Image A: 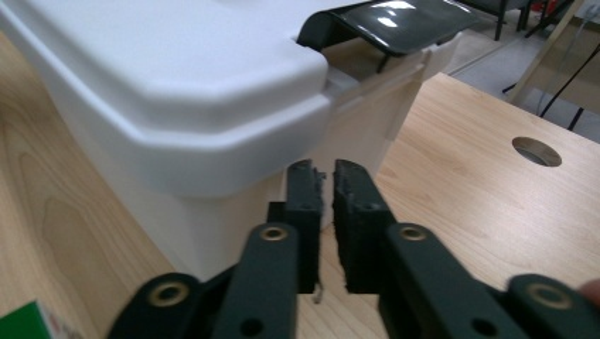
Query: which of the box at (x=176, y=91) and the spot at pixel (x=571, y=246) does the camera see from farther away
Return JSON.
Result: {"estimate": "spot at pixel (x=571, y=246)"}
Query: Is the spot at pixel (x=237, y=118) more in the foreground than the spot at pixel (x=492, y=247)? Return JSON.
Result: {"estimate": true}
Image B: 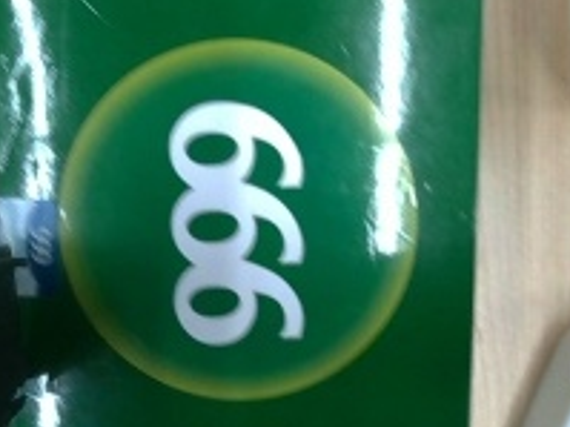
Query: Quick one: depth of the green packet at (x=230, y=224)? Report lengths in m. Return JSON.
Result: {"estimate_m": 0.09}
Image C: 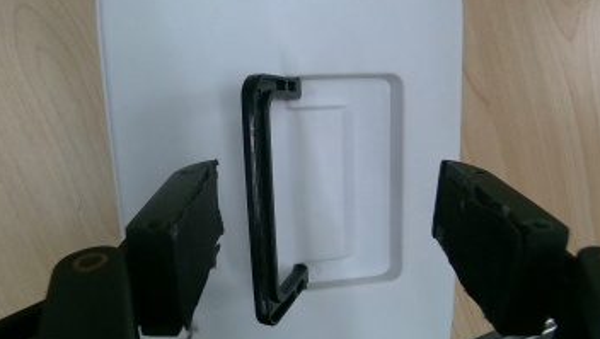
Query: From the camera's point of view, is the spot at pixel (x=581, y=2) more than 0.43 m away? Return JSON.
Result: {"estimate": false}
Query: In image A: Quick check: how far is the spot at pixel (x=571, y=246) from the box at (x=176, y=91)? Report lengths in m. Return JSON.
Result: {"estimate_m": 0.30}
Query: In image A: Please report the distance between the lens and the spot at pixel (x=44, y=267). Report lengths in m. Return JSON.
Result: {"estimate_m": 0.18}
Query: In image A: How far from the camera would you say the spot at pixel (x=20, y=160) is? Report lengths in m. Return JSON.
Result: {"estimate_m": 0.23}
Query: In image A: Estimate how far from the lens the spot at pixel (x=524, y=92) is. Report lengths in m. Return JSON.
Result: {"estimate_m": 1.28}
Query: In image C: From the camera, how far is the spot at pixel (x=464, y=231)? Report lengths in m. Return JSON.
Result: {"estimate_m": 0.09}
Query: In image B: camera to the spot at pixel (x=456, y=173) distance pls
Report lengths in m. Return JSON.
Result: {"estimate_m": 0.10}
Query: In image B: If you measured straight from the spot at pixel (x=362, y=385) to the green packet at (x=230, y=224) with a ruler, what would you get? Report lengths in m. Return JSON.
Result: {"estimate_m": 0.03}
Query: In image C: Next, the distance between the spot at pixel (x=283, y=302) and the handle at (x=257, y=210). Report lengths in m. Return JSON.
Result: {"estimate_m": 0.05}
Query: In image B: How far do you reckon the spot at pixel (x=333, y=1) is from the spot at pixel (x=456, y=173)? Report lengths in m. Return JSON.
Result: {"estimate_m": 0.03}
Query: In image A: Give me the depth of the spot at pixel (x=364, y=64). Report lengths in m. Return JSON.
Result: {"estimate_m": 0.10}
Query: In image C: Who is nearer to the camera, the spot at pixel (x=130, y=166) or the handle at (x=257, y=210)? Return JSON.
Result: {"estimate": "handle at (x=257, y=210)"}
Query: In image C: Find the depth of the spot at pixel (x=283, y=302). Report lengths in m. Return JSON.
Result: {"estimate_m": 0.17}
